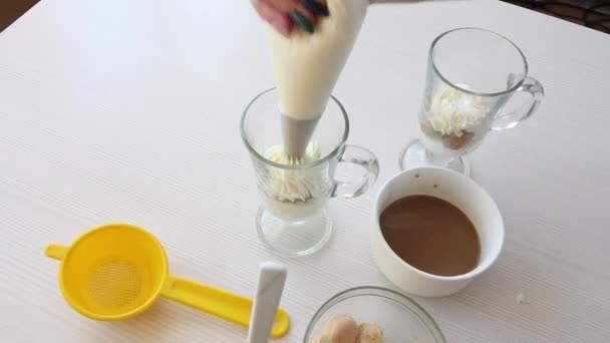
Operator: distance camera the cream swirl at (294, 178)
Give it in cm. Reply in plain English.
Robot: 60.1 centimeters.
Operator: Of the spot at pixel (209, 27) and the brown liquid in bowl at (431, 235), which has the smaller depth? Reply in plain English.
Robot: Looks like the brown liquid in bowl at (431, 235).
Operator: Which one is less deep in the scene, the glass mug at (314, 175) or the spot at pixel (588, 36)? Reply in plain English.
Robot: The glass mug at (314, 175) is in front.
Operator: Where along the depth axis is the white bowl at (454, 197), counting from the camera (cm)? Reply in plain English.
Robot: I'd estimate 63.6 centimeters.
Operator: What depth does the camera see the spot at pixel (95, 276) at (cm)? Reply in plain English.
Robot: It's roughly 61.8 centimeters from the lens.
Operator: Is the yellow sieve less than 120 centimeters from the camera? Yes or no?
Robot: yes
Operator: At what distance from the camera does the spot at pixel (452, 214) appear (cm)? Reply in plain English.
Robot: I'd estimate 63.5 centimeters.
